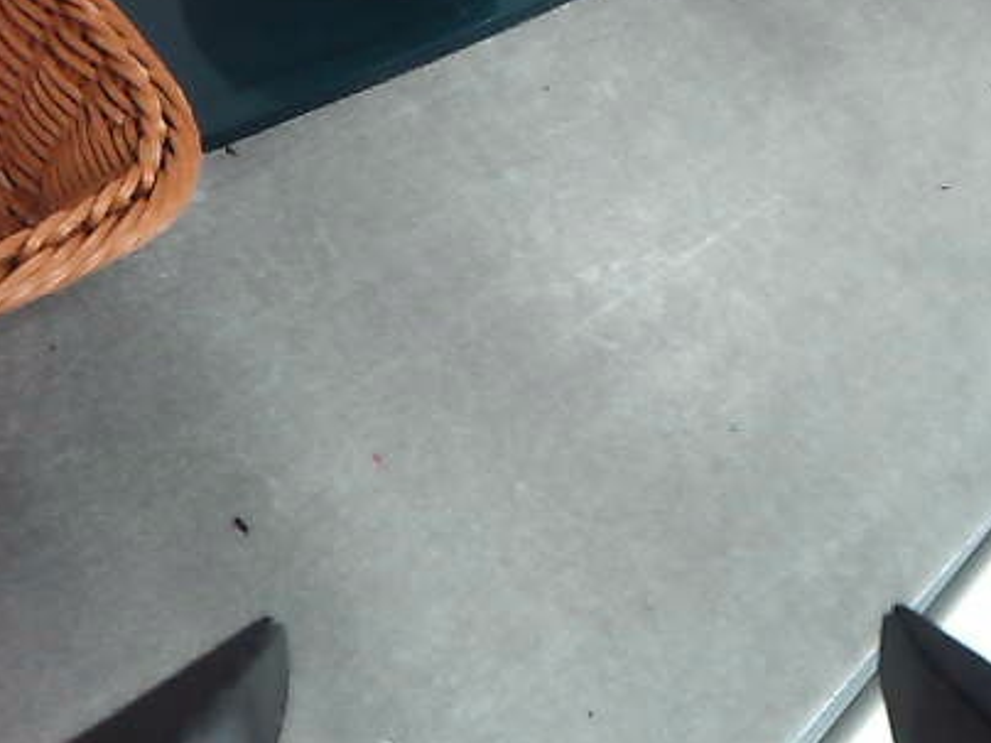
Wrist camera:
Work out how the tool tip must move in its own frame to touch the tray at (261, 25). 110 mm left, then 51 mm up, then 285 mm forward.
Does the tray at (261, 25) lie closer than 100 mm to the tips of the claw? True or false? False.
